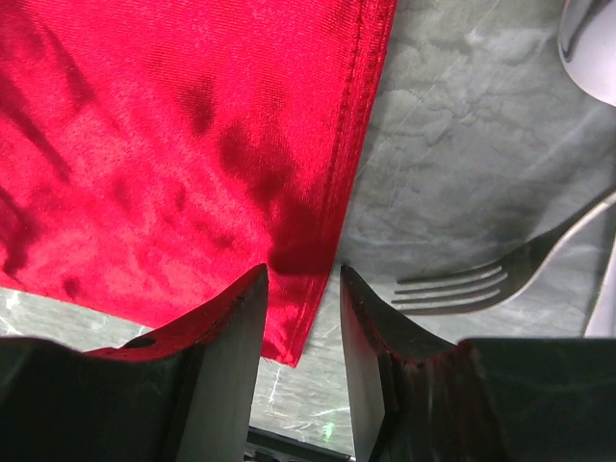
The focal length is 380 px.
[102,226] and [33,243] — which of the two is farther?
[33,243]

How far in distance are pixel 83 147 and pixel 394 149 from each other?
106 mm

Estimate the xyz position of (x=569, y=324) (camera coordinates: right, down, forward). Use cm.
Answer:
(9.9, 3.8, 14.7)

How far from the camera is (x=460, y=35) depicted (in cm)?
8.3

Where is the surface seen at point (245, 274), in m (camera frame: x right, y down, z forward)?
(-0.025, 0.016, 0.134)

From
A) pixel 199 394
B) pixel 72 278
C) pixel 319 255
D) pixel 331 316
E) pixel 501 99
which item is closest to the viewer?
pixel 199 394

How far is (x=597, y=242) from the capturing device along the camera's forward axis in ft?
0.378

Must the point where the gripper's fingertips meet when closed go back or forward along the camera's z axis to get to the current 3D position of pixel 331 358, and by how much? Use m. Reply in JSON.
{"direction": "forward", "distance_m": 0.059}

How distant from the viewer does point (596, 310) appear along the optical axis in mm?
136

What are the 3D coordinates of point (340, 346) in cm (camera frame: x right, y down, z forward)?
(1.3, 6.1, 19.6)

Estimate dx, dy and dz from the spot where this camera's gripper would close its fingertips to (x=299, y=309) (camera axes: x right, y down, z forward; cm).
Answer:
(-0.2, 1.8, 2.3)

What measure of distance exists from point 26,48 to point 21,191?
72 millimetres

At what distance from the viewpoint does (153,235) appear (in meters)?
0.157

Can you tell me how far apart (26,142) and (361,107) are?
0.121 metres

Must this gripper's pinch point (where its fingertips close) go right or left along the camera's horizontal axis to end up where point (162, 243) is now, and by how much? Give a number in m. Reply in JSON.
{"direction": "left", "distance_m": 0.060}

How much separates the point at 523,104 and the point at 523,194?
29 millimetres

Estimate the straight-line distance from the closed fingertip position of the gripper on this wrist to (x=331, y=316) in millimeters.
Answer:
38

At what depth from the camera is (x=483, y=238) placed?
0.124 m

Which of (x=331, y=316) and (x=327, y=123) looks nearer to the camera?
(x=327, y=123)

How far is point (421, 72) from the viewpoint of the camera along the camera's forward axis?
0.090 metres

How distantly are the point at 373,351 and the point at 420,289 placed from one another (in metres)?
0.085

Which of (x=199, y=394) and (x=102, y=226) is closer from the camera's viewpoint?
(x=199, y=394)

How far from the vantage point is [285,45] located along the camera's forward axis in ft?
0.300

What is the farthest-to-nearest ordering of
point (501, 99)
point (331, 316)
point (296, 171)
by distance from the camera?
1. point (331, 316)
2. point (296, 171)
3. point (501, 99)

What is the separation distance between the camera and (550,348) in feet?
0.109

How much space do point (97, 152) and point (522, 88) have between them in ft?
0.433

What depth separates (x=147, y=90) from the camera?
0.357 ft
